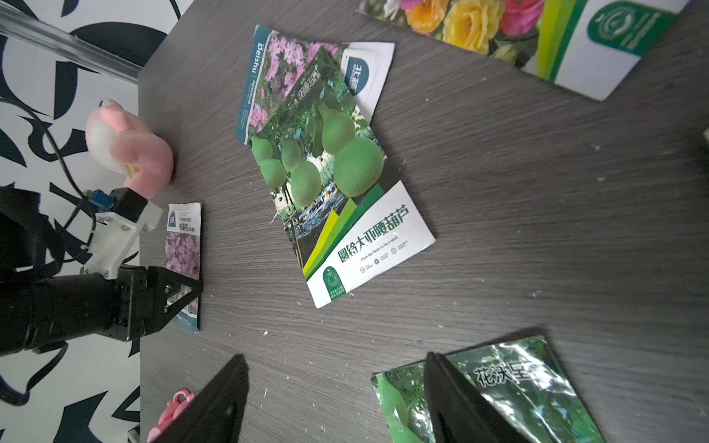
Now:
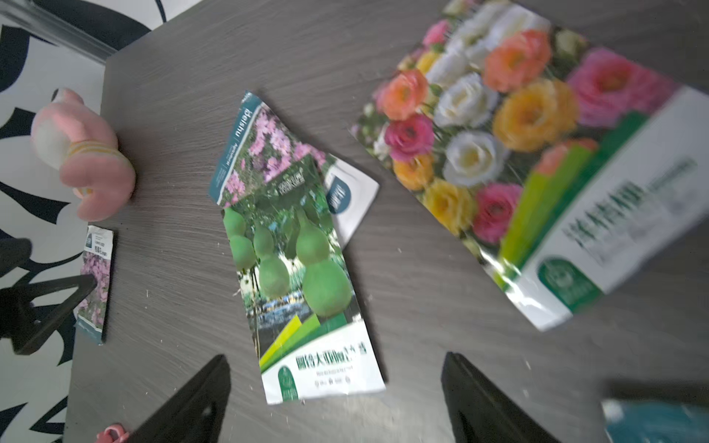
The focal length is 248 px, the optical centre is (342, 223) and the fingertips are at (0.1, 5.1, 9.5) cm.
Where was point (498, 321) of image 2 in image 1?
[551, 118]
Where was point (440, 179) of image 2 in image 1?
[458, 0]
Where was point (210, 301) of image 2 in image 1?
[250, 238]
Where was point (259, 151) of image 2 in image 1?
[275, 73]
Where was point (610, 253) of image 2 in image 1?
out of view
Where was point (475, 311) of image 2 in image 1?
[521, 119]
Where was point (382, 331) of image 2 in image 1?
[423, 188]
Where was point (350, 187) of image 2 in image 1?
[365, 60]
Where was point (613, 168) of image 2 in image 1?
out of view
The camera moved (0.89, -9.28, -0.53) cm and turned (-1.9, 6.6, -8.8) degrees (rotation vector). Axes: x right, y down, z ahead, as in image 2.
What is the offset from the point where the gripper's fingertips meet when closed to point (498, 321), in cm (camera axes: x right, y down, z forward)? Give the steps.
Same point in image 1: (551, 118)
Lens distortion: small
With the camera's turn undone = (551, 118) rotated by (1.9, -6.6, 8.8) degrees = (521, 147)
Shift in y = 147 − 321 = -174 px
Pixels from centre = 147 − 223 = -76 px
Depth = (focal length × move down − pixels from centre × move ahead) / shift = (248 × (-9.28) − (-76) × (-0.53)) / (-174) = (-2301.44 − 40.28) / (-174) = -2341.72 / (-174) = 13.5 cm
Right of the camera ≈ 8.6 cm
Down from the camera ≈ 4.9 cm
Offset = (right, down, depth) − fingertips = (8.6, 4.9, 13.5) − (0.1, 5.1, 9.5) = (8.5, -0.2, 4.0) cm
Between the fingers? no
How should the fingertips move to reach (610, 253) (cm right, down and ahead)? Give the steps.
Same point in image 1: out of view, so can't triangulate
Estimated depth ≈ 11.9 cm
Right of the camera = (x − centre x) × depth / focal length = (610 − 342) × 11.9 / 248 = 12.9 cm
Down from the camera = (y − centre y) × depth / focal length = (253 − 223) × 11.9 / 248 = 1.4 cm
Offset = (right, down, depth) − fingertips = (12.9, 1.4, 11.9) − (0.1, 5.1, 9.5) = (12.8, -3.7, 2.4) cm
Between the fingers? no
